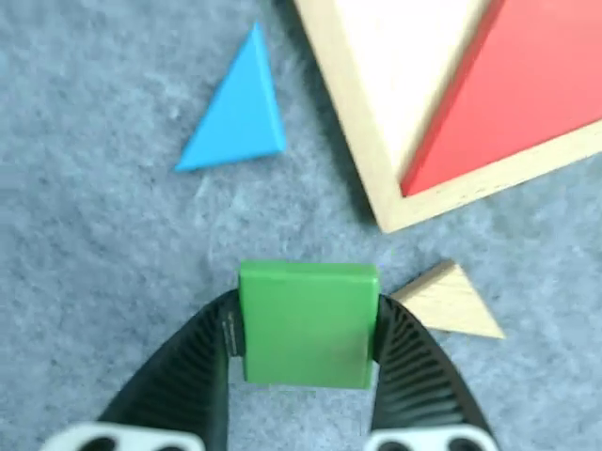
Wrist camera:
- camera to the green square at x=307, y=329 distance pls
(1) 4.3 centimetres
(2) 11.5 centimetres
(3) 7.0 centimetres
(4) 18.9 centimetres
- 2
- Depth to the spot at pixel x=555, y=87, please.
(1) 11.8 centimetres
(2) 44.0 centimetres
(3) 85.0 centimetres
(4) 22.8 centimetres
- 1
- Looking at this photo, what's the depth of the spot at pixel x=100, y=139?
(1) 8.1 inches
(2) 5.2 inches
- 2
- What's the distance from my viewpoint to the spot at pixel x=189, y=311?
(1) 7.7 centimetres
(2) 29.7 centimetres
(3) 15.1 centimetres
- 3
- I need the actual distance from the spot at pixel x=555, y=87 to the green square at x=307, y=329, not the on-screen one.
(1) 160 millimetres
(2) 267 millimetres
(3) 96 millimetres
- 3
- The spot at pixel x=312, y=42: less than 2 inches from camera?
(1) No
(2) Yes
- 1
